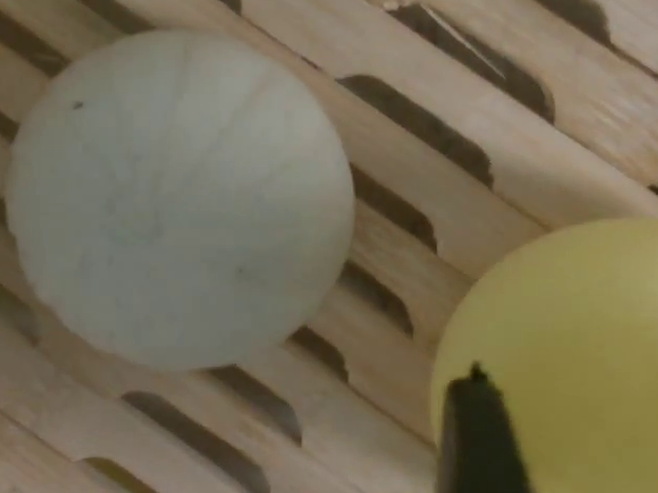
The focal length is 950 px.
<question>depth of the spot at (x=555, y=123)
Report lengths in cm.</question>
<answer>15 centimetres</answer>
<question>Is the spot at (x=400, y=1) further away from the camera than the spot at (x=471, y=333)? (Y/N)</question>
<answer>Y</answer>
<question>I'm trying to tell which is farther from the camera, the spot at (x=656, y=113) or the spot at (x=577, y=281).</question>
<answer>The spot at (x=656, y=113)</answer>
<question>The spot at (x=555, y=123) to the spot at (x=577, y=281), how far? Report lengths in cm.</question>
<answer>4 centimetres</answer>
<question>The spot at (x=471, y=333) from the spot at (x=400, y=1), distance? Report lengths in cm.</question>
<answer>6 centimetres</answer>
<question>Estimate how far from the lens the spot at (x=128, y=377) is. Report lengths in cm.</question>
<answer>17 centimetres</answer>
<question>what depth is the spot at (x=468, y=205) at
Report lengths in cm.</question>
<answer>16 centimetres</answer>
